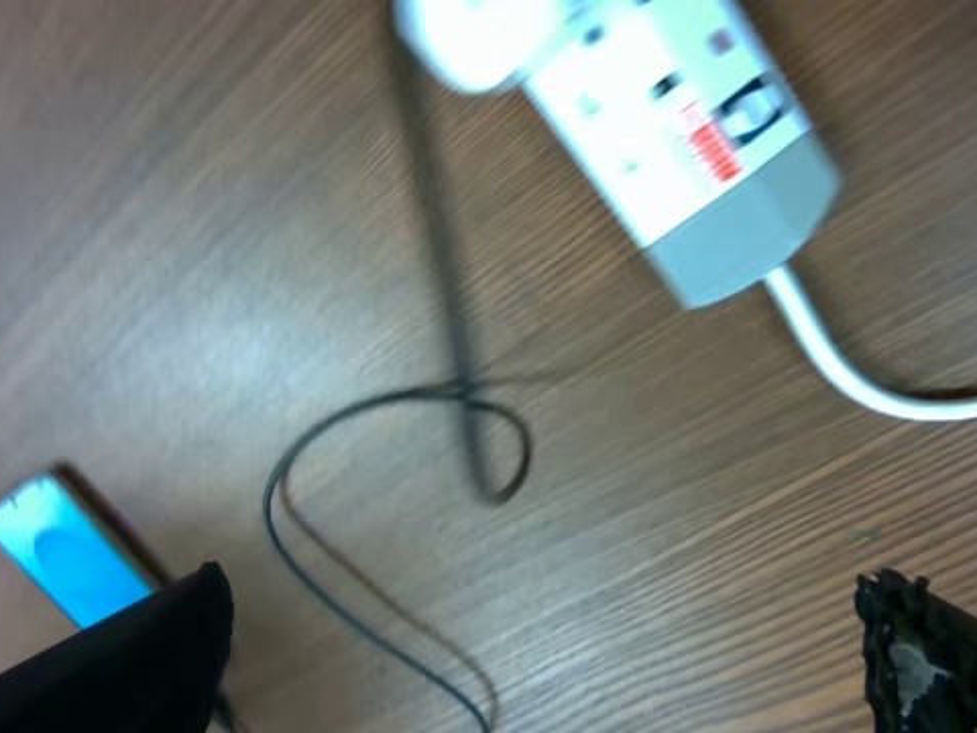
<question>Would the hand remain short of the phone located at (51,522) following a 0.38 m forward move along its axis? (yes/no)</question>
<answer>No</answer>
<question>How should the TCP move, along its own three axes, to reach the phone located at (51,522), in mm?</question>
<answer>Left 267 mm, then down 150 mm, then forward 209 mm</answer>
